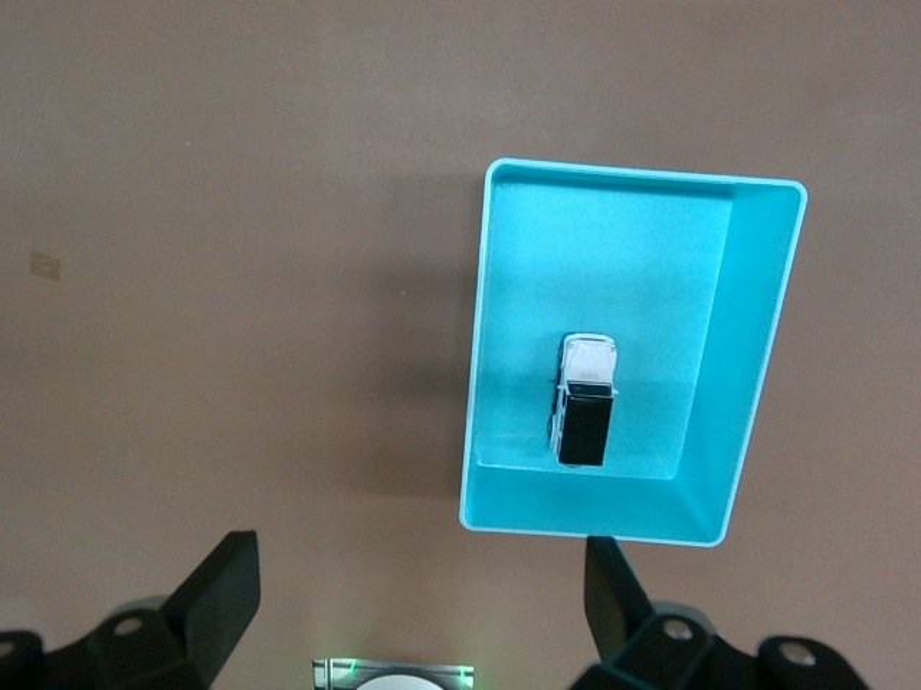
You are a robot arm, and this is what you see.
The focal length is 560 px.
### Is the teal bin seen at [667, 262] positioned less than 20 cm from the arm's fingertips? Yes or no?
No.

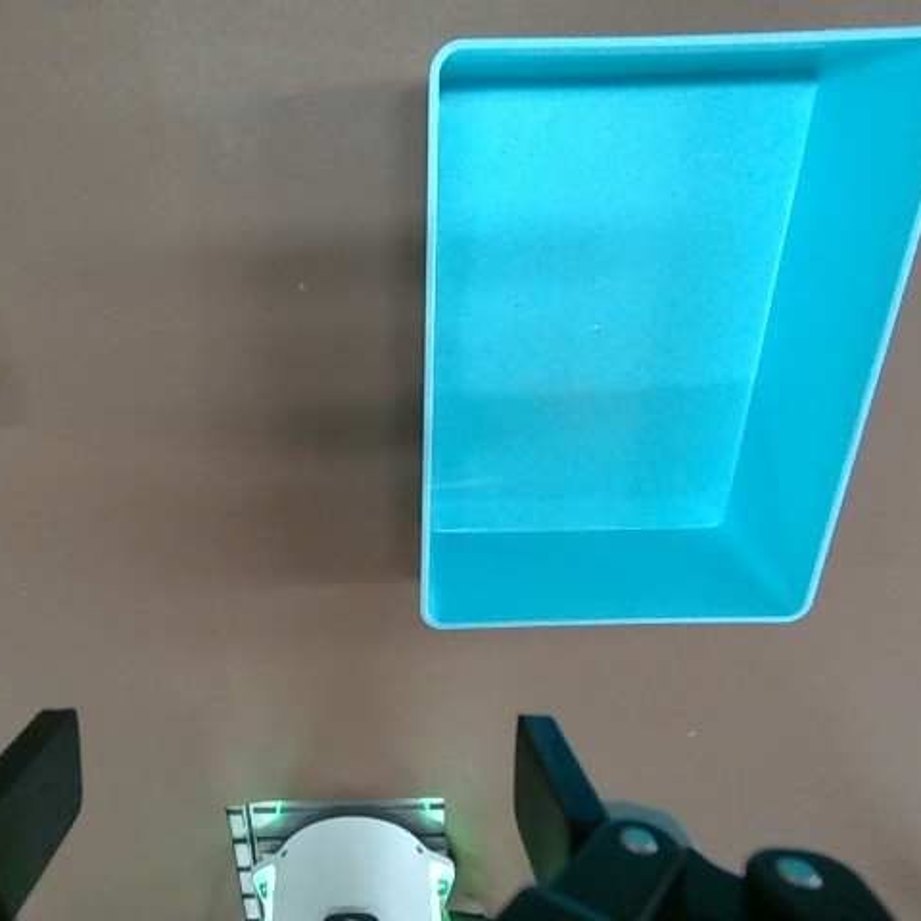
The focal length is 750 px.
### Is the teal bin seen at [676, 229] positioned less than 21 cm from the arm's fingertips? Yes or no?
No.

